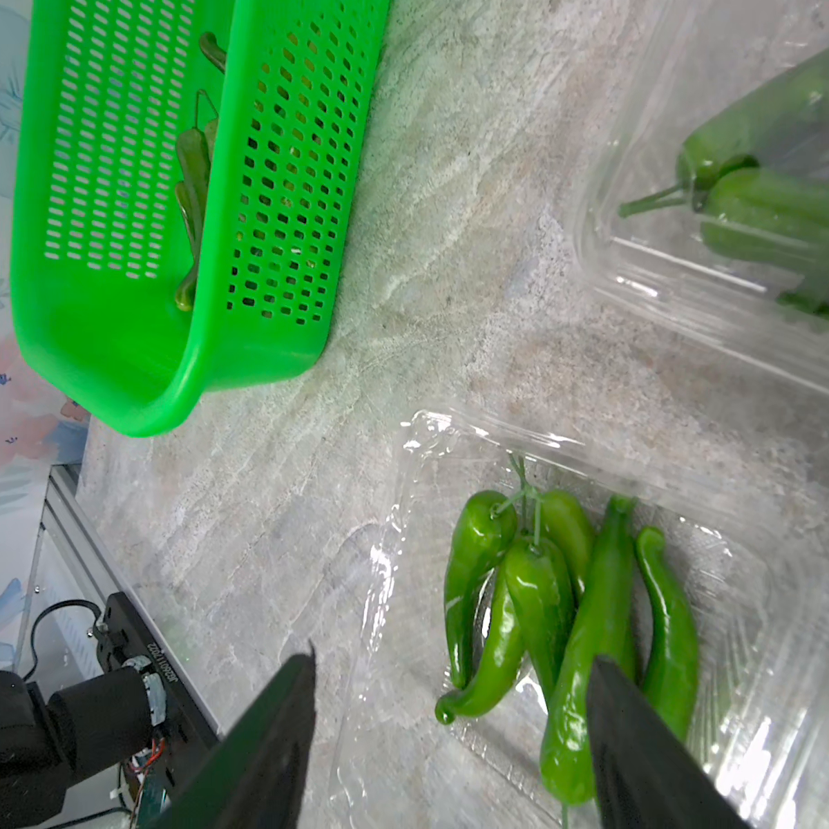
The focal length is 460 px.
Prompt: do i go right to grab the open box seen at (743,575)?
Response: Yes.

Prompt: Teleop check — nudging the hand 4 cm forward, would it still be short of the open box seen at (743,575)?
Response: Yes.

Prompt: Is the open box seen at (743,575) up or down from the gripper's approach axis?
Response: Down.

